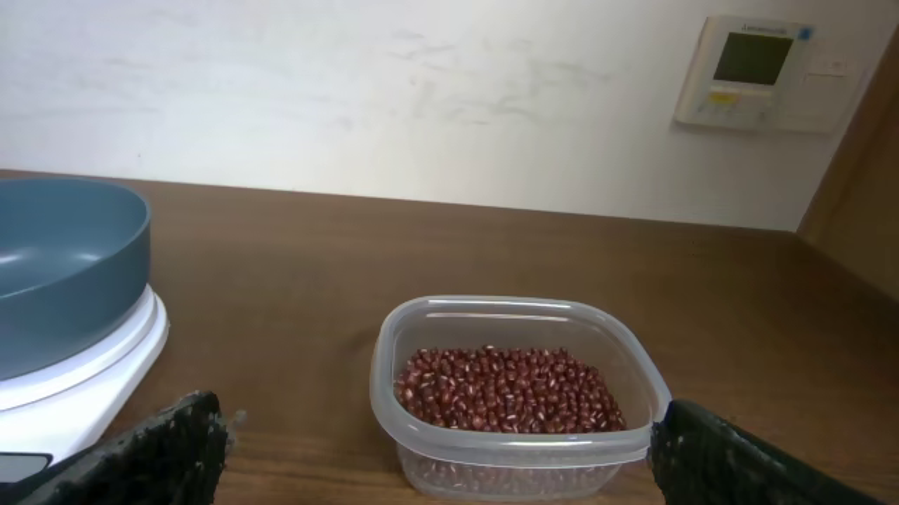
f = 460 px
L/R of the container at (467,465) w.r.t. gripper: right
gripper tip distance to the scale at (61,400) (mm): 283
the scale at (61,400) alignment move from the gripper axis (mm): 224 to the left and 116 down
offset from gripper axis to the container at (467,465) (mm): 10 to the right and 123 down
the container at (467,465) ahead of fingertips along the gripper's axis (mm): 93
